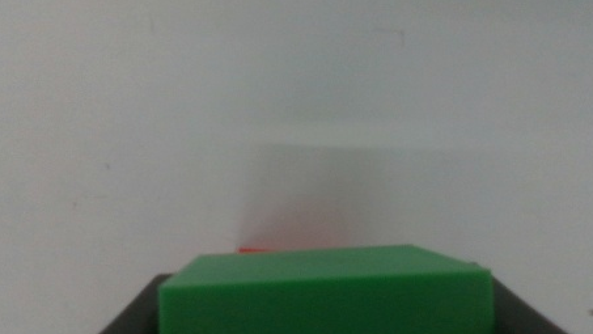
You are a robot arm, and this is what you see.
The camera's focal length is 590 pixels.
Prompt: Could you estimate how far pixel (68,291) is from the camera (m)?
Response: 0.240 meters

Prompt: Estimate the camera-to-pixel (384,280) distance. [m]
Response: 0.106 meters

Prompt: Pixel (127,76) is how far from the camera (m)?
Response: 0.257 meters

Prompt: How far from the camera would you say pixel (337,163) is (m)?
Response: 0.261 meters

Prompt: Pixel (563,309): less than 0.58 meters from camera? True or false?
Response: true

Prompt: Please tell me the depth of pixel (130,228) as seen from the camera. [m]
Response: 0.247 meters

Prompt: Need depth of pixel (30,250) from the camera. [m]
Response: 0.241 meters

